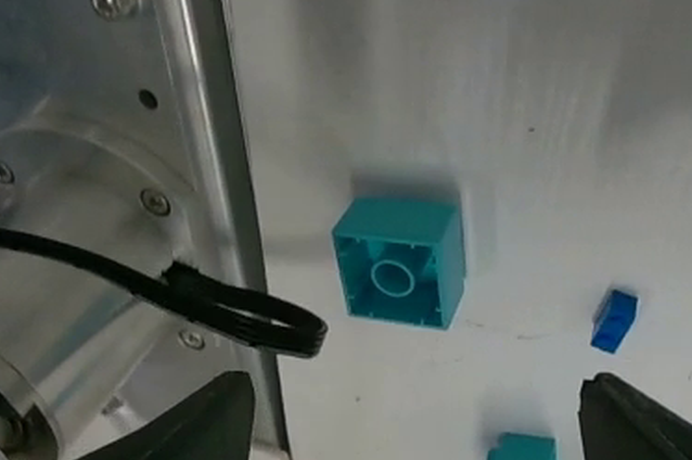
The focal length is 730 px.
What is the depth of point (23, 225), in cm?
20.9
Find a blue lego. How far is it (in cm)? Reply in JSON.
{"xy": [399, 245], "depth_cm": 20.7}
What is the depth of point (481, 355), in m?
0.246
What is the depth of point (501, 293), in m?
0.227
